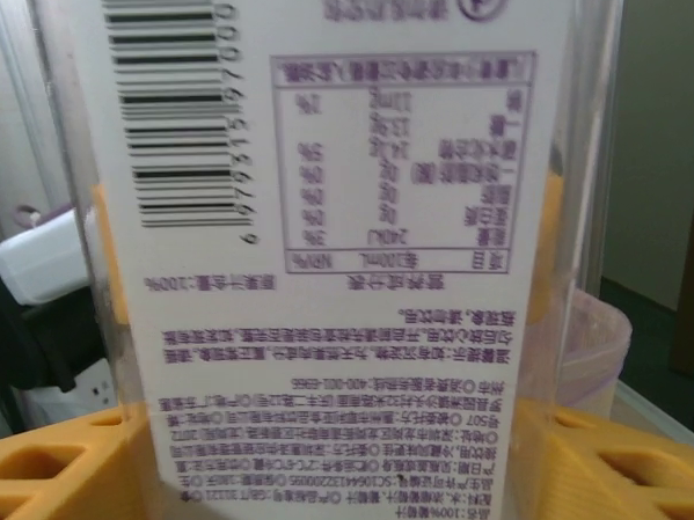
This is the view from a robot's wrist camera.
[request] What distance is point [684, 52] from the camera at?
[reply] 216.3 cm
[request] Could you estimate how far point [685, 118] is from the camera?
[reply] 220.9 cm
[request] Tell me if point [685, 102] is nearer to the camera than 110 cm.
[reply] No
[request] Straight-line distance, point [152, 139] to point [308, 442]?
[reply] 4.7 cm
